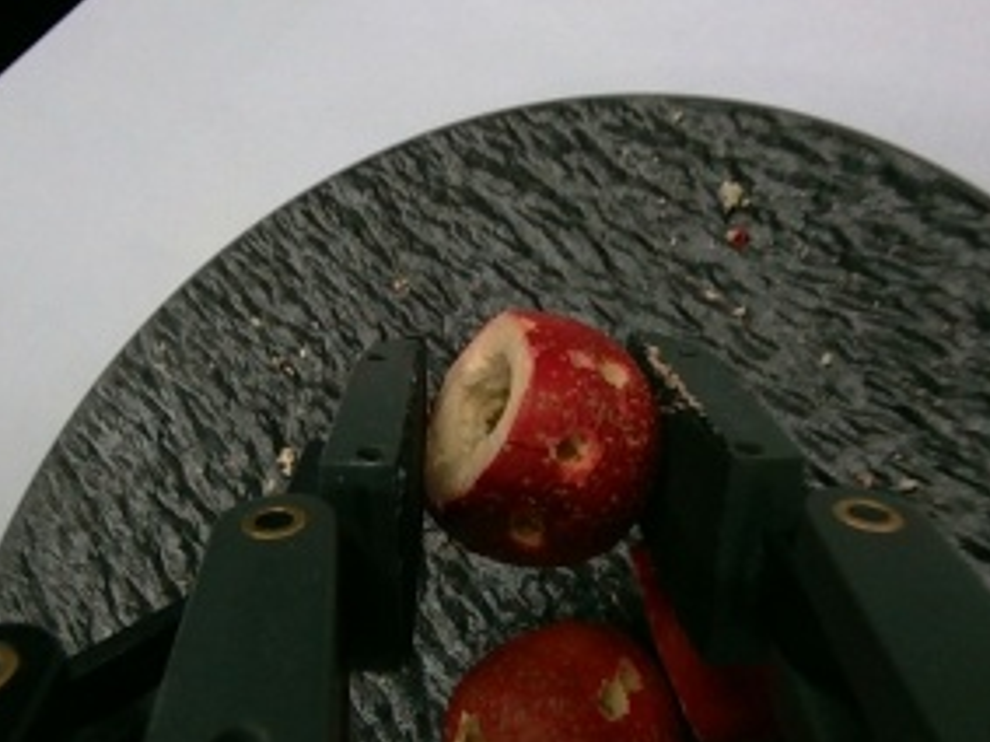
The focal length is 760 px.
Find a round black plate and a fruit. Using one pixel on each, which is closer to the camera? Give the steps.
Round black plate: pixel (956, 372), depth ≈ 11.0 cm
Fruit: pixel (540, 456), depth ≈ 8.1 cm
Depths: 8.1 < 11.0
Closer to the camera: fruit
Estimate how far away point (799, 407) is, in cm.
12.2
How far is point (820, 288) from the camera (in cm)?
12.8
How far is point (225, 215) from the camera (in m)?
0.249
